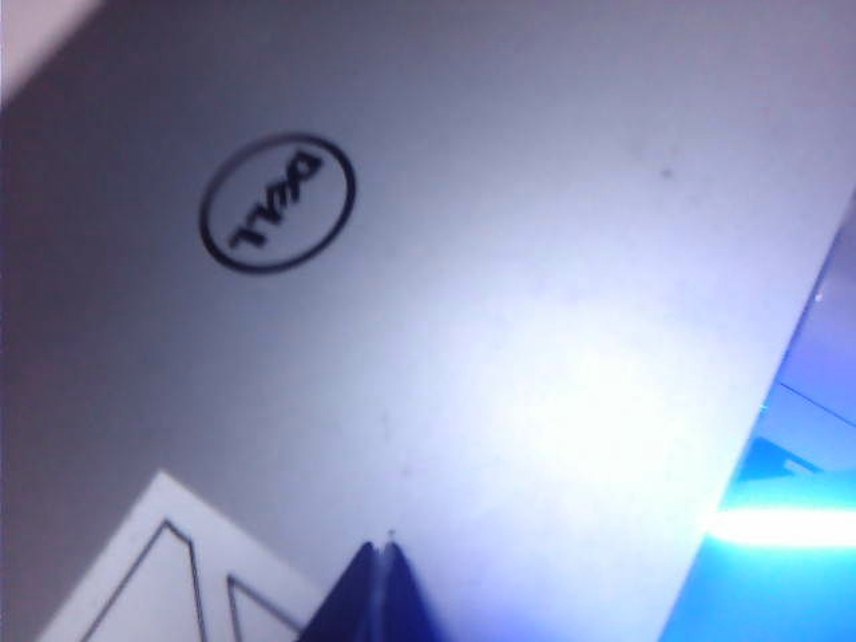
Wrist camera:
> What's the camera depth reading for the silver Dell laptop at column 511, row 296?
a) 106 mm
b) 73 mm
a
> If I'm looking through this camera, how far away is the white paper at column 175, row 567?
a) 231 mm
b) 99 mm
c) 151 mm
b
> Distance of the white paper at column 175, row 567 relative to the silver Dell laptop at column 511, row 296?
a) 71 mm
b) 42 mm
a
